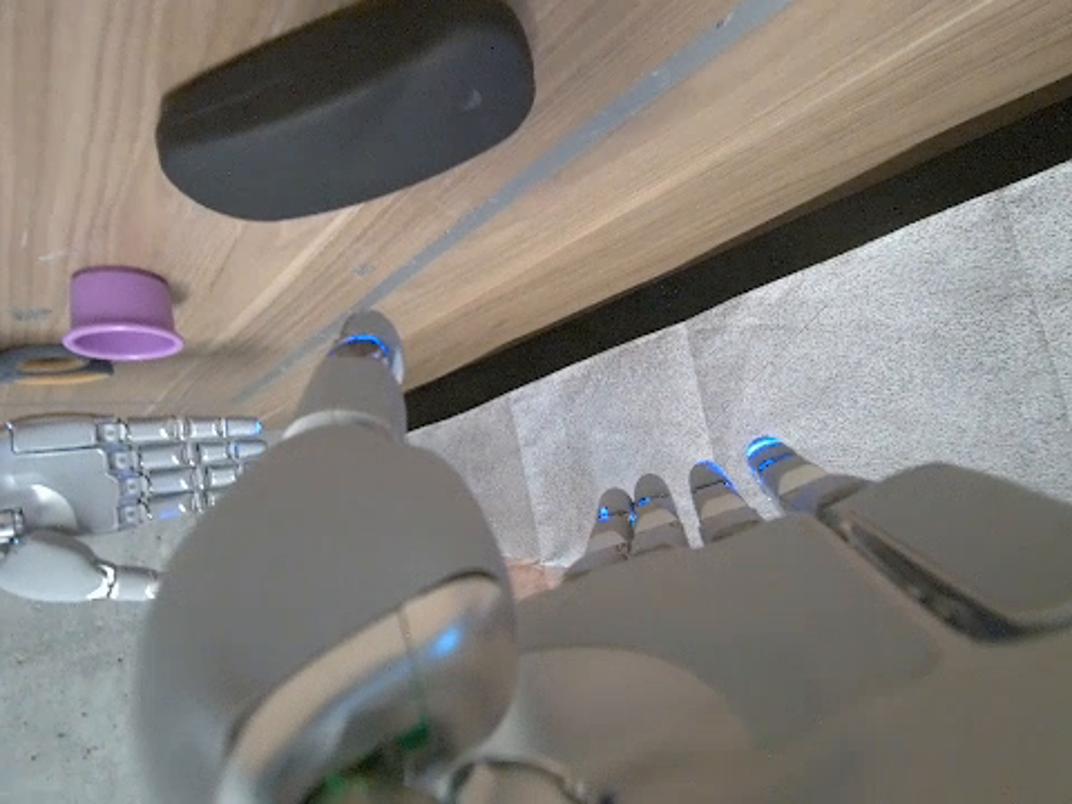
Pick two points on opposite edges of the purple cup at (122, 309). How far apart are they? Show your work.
Actual size ≈ 6.1 cm
Opposite edges: (122, 266), (122, 360)
Size in the image = 360 - 266 = 94 px
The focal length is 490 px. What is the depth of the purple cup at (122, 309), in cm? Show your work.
Distance from the camera = focal length × actual size / size in the image = 490 × 6.1 / 94 = 31.8 cm
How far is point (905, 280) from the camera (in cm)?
35.0
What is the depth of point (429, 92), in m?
0.189
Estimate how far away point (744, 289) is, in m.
0.434
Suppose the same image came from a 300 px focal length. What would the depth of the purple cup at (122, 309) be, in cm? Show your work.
Distance from the camera = focal length × actual size / size in the image = 300 × 6.1 / 94 = 19.5 cm
